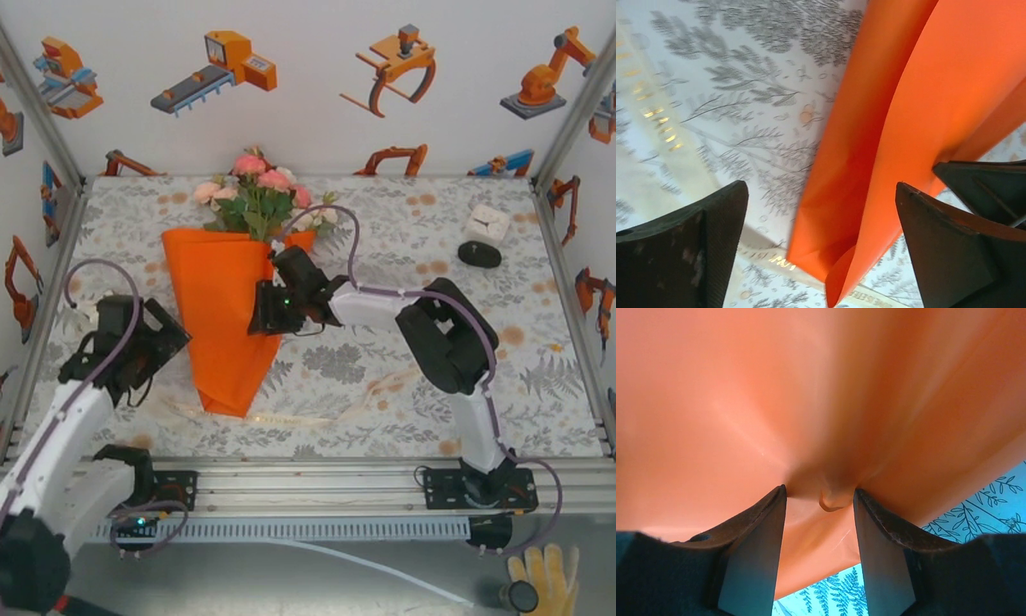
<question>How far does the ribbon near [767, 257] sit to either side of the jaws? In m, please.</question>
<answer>Left by 0.050 metres.</answer>
